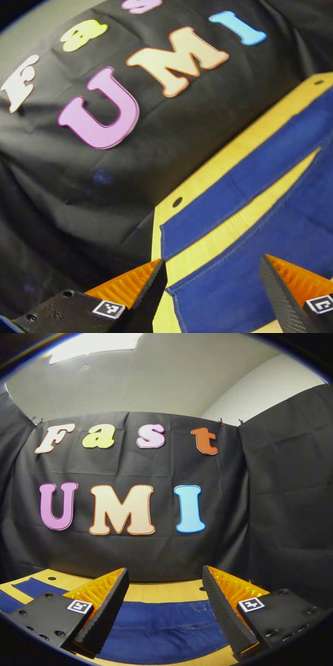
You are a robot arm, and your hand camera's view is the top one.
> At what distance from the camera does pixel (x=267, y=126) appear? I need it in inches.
25.0 inches
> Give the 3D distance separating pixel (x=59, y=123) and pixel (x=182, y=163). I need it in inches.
22.8 inches
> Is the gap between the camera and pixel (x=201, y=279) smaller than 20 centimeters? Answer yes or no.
no
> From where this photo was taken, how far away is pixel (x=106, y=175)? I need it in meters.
0.782 meters
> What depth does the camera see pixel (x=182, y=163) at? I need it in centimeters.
80.1 centimeters
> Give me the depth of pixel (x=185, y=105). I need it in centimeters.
71.3 centimeters
